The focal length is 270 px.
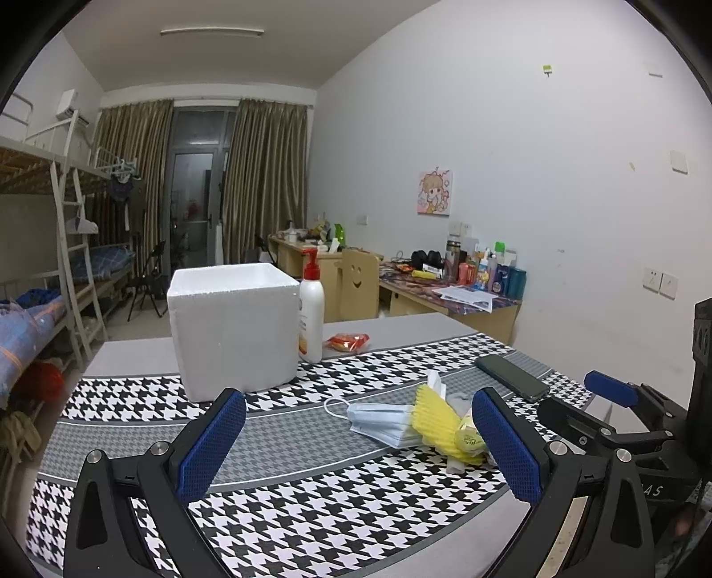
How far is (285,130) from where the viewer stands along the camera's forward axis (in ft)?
10.547

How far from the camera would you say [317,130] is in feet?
10.632

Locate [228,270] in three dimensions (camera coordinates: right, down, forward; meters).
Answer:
(-0.228, -0.068, 0.443)

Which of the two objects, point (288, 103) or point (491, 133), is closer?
point (491, 133)

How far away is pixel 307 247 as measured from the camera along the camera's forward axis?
2.262 m

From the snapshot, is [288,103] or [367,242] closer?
[367,242]

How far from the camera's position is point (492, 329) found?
3.618 ft

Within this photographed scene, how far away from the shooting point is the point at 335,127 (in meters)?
2.782

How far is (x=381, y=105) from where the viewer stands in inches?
78.00

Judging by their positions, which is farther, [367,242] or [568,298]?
[367,242]

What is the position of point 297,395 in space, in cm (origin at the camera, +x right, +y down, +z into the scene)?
(-9.0, 12.6, 38.3)

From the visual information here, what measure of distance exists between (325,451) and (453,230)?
5.034 ft

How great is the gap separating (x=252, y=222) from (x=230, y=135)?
1.401m

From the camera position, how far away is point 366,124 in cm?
221.5

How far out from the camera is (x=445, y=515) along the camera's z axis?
0.663ft

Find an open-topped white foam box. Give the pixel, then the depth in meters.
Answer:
(231, 324), 0.319 meters

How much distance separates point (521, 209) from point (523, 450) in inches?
55.57

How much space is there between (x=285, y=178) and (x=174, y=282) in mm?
3725
